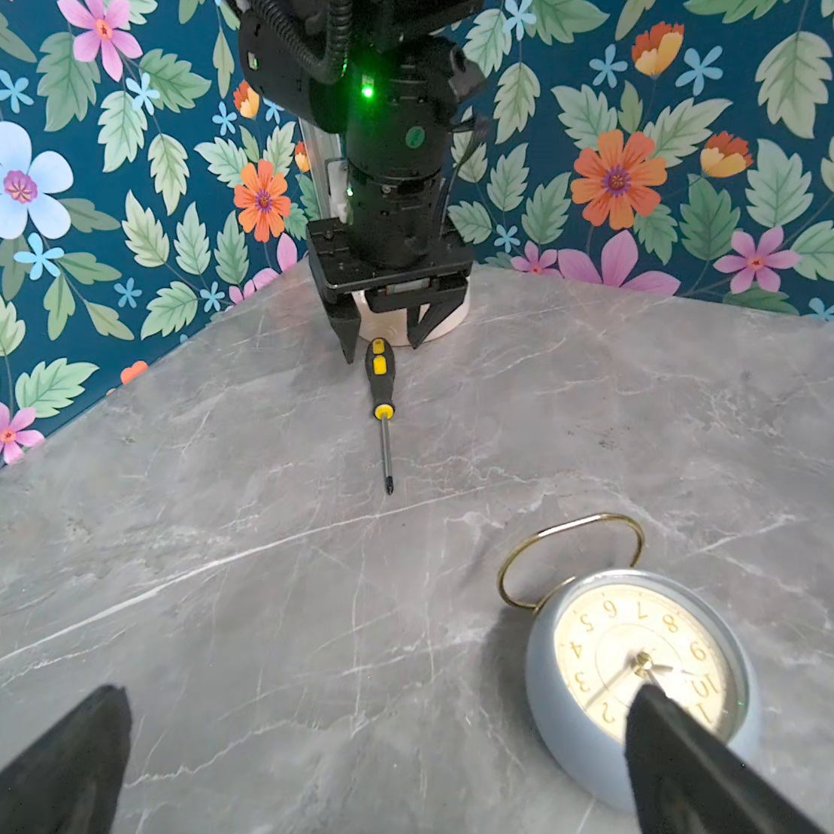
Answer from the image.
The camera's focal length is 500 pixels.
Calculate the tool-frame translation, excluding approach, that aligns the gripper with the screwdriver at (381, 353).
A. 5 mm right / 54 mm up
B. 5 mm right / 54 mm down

B

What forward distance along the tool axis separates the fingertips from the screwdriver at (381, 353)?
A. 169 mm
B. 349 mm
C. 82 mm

B

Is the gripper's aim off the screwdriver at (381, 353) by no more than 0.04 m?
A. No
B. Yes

A

